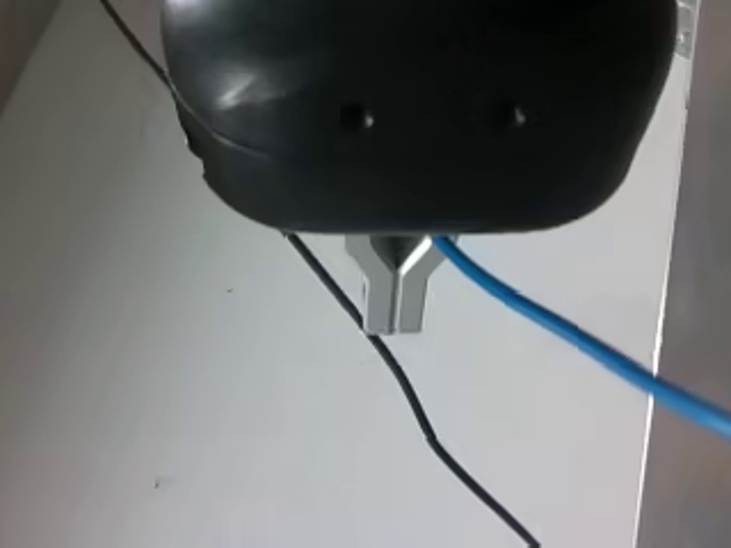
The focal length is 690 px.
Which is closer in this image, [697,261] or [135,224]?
[697,261]

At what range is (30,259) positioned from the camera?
927 millimetres

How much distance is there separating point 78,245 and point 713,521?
809mm

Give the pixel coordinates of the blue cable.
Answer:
[622, 366]

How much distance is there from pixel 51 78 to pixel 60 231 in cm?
36.4

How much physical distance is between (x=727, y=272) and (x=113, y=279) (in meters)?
0.689

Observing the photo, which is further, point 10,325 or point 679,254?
point 10,325

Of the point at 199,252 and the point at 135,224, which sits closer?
the point at 199,252

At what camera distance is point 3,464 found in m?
0.762

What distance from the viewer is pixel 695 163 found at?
0.368m

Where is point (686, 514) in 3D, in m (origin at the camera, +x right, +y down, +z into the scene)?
(0.133, 0.100, 0.292)

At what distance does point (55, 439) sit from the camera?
74.7 centimetres

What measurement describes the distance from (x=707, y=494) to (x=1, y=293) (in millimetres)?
894

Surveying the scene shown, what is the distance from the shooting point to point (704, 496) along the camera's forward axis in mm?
293

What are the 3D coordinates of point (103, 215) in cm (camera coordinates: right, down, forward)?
(-34.3, -7.6, 90.1)

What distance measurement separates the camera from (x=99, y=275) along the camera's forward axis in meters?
0.847

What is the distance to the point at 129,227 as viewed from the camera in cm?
86.8

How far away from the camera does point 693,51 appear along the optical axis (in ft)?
1.319

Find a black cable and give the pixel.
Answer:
[403,380]
